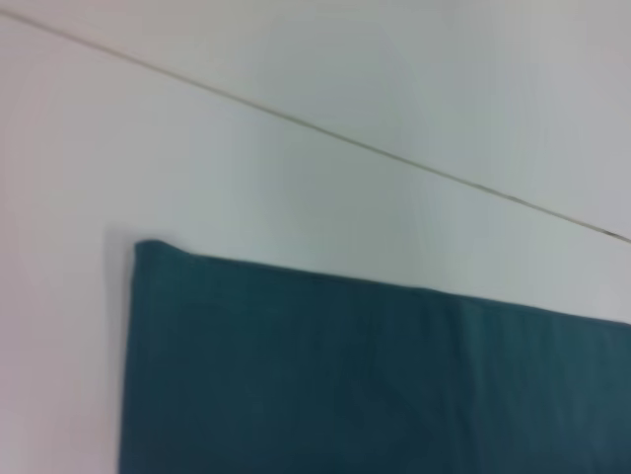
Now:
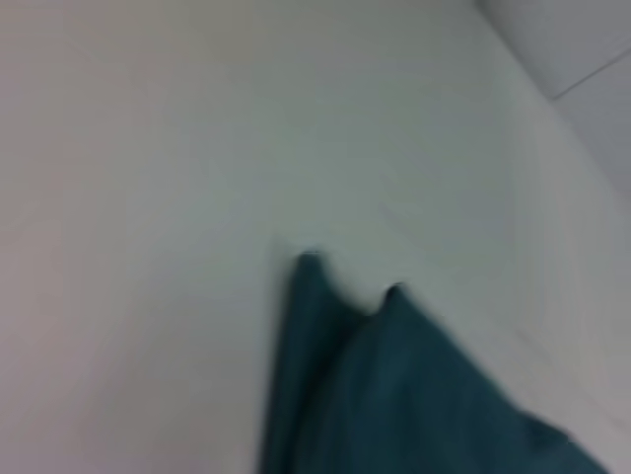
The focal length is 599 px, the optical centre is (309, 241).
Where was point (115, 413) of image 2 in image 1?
out of view
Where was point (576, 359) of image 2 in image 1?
[561, 193]
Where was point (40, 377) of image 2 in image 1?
out of view
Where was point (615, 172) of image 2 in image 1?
out of view
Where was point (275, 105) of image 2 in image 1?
[94, 53]
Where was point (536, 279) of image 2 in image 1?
[508, 113]
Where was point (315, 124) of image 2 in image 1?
[160, 52]
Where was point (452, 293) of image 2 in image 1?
[376, 190]
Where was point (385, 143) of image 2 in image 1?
[272, 28]
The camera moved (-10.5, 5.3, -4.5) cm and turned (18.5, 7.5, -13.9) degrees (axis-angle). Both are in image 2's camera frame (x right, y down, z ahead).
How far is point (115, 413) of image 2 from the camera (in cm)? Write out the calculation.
In image 1: out of view, so can't triangulate
Depth by eye: about 18.2 cm
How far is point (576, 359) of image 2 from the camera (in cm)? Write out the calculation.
In image 1: (561, 193)
Lens distortion: small
Corrected for the turn = (561, 193) rotated by (-18.5, -7.5, 13.9) degrees = (462, 439)
Parallax in x = 462 - 576 = -114 px
Pixels from centre = 462 - 309 = 153 px
Depth = (focal length * move right - pixels from centre * move ahead) / parallax = (599 * (-10.5) - 153 * (-4.5)) / (-114) = (-6289.5 - (-688.5)) / (-114) = -5601 / (-114) = 49.1 cm
